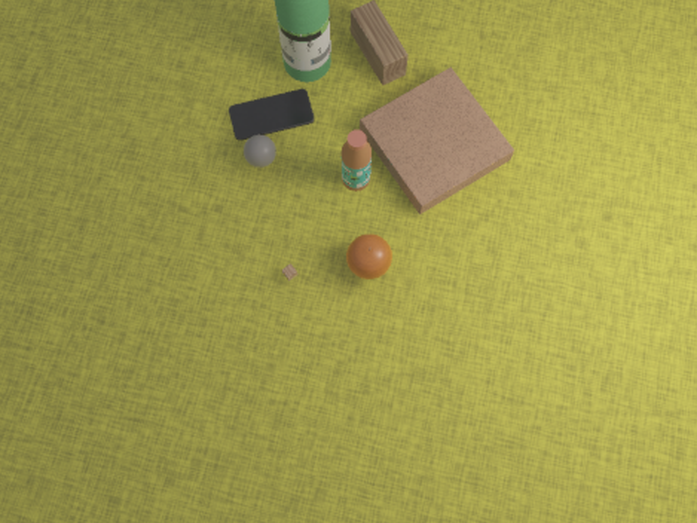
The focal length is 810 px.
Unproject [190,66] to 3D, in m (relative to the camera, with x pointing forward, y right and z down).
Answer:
(1.492, -0.292, -0.362)

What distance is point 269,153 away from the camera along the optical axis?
4.560 ft

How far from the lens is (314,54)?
1.398m

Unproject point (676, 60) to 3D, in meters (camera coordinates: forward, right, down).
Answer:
(1.494, 0.600, -0.369)

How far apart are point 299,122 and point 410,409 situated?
1.777 ft

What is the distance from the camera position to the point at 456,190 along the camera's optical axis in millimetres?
1407

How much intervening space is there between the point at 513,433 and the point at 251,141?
0.649 meters

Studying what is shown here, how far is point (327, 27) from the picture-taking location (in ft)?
4.478

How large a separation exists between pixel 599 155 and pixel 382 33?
439 mm

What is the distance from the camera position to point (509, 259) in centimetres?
138.0

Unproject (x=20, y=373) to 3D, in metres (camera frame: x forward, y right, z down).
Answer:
(1.321, -0.541, 0.185)

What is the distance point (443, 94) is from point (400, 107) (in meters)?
0.080

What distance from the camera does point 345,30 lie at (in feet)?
4.968

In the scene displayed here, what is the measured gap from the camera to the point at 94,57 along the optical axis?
4.915ft

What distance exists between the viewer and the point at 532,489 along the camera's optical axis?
1.267 metres

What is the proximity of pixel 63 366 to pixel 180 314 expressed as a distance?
0.209 m

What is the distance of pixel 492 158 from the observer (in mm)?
1391
